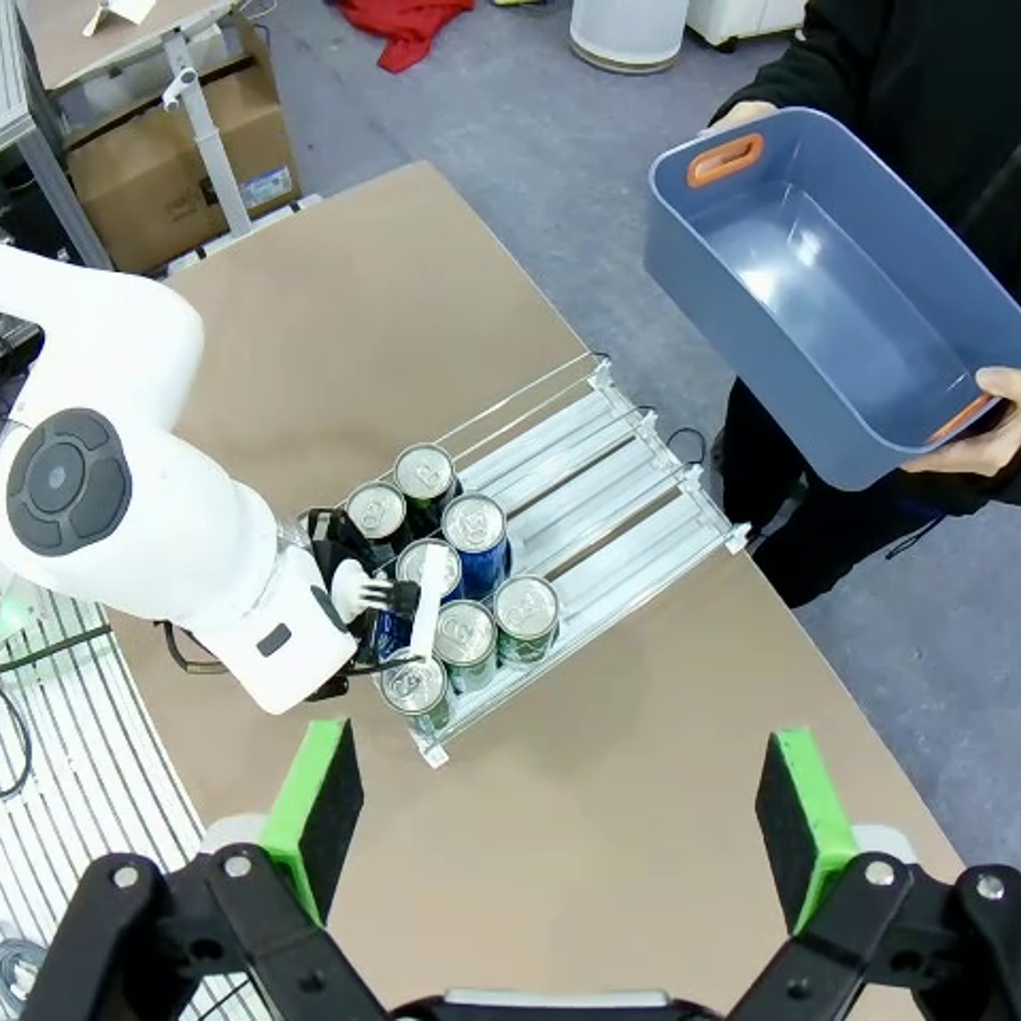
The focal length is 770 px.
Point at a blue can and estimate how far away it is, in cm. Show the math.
Location: (473, 520)
Edges: (459, 552), (507, 536)
Size in pixels = √((507 - 459)² + (552 - 536)²) = 51 px
Actual size ≈ 4.1 cm
Distance from the camera = focal length × actual size / size in pixels = 770 × 4.1 / 51 = 61.9 cm
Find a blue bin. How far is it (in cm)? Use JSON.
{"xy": [851, 309], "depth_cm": 58.5}
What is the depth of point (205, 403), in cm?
79.4
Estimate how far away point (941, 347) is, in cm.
55.8
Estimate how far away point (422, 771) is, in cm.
66.6
